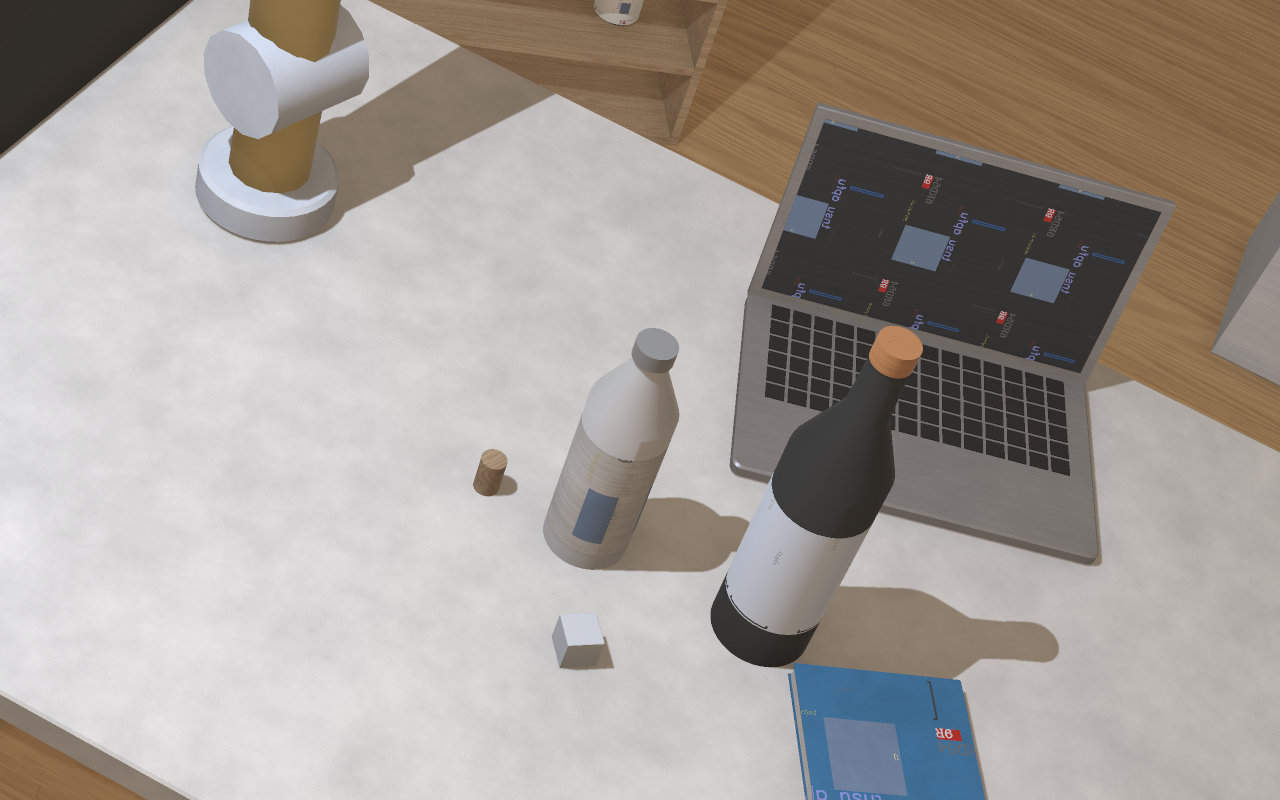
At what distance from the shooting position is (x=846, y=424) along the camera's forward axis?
1319 millimetres

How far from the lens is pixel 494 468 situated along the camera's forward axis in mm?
1487

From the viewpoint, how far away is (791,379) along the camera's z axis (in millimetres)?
1662

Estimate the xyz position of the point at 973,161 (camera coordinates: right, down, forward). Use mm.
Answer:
(269, -192, 1634)

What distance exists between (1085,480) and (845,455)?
1.378ft

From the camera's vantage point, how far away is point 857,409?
1310 mm

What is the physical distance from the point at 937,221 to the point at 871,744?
1.530 feet

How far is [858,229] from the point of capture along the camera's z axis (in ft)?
5.506

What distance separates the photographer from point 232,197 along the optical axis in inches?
63.19

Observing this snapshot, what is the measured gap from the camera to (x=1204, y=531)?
168.5cm

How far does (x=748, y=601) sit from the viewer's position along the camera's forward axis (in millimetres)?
1429

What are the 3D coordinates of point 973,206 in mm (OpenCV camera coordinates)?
(273, -158, 1659)

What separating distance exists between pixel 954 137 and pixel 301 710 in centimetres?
233.6

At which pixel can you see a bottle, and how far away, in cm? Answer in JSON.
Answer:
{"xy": [815, 514], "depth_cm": 134.9}

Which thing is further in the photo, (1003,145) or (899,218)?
(1003,145)

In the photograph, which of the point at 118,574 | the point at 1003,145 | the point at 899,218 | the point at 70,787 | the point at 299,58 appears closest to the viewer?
the point at 118,574

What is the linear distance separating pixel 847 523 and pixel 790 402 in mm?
302

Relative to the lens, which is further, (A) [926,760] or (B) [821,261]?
(B) [821,261]

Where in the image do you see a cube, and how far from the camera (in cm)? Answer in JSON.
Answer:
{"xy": [578, 640], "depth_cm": 140.5}
